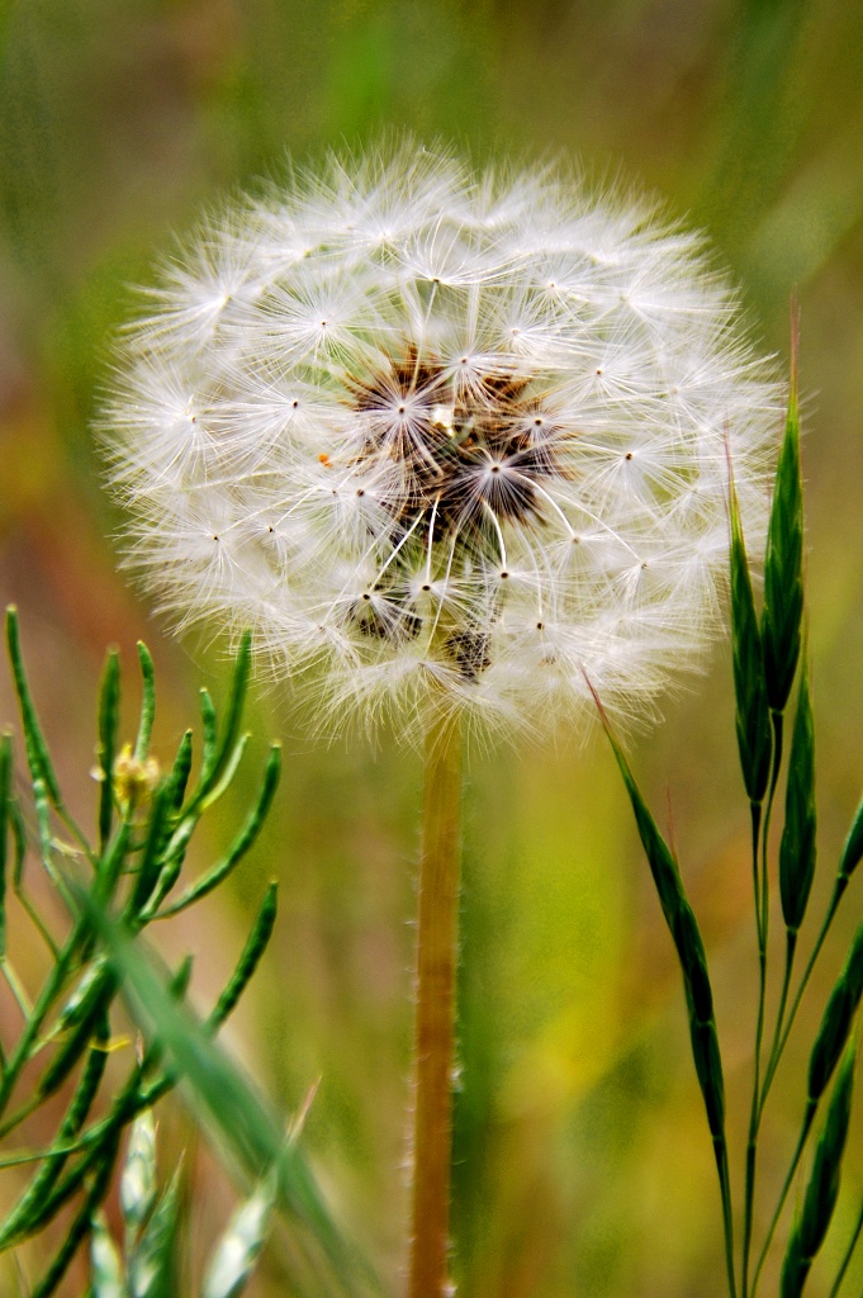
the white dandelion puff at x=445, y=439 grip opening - 4 centimeters.
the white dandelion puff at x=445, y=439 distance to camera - 11 centimeters.
